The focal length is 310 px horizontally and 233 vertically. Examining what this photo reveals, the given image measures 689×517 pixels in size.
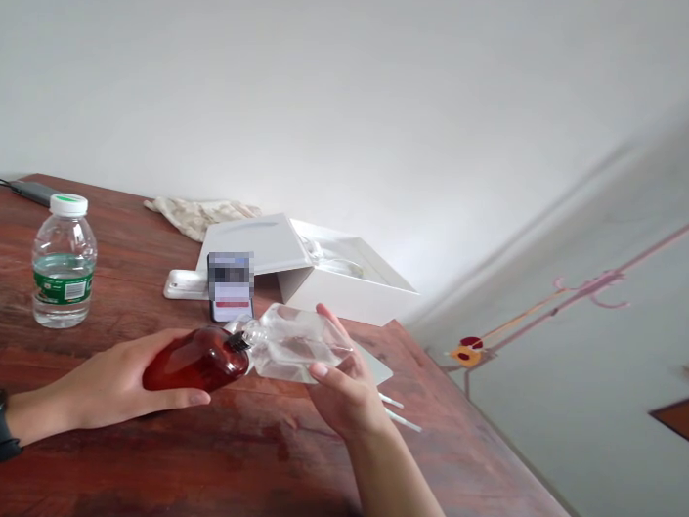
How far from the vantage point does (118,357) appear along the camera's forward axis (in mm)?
221

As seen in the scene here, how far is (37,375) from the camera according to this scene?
22.4 cm

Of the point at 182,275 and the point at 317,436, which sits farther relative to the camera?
the point at 182,275

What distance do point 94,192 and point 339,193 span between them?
79.4 cm

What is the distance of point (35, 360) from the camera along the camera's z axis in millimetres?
233

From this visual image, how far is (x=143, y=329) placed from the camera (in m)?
0.357

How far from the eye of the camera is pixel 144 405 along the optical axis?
0.207 meters

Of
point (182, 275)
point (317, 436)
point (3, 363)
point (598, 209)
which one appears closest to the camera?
point (3, 363)

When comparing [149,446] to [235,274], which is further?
[235,274]

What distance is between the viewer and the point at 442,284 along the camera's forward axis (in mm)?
1508

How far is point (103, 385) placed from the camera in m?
0.200

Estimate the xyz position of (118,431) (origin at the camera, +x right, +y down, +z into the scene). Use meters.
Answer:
(-0.206, 0.223, 0.233)

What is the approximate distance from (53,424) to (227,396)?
193 millimetres

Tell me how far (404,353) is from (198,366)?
0.460 meters

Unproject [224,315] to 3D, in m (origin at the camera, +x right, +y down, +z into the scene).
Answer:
(-0.174, 0.114, 0.431)

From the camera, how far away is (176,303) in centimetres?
43.3

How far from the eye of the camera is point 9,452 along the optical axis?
0.142 meters

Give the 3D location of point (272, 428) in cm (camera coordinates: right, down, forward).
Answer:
(-7.7, 25.4, 33.4)

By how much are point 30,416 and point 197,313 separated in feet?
0.925

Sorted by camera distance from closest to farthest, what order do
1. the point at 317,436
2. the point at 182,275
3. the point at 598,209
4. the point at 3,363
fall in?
1. the point at 3,363
2. the point at 317,436
3. the point at 182,275
4. the point at 598,209

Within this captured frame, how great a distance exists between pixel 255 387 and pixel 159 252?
401 millimetres

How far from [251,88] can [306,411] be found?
108.5 centimetres
